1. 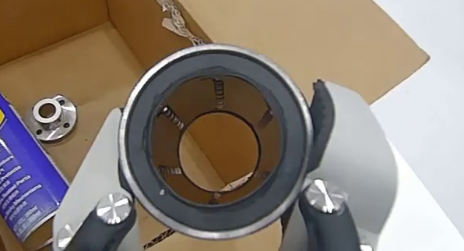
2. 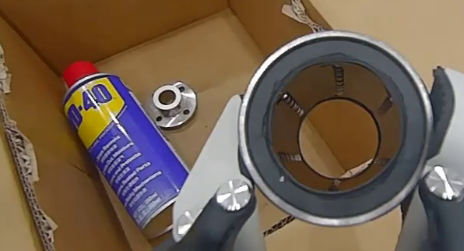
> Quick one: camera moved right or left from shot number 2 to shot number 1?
right
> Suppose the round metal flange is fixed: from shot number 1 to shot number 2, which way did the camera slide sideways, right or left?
left
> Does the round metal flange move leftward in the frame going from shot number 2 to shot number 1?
yes
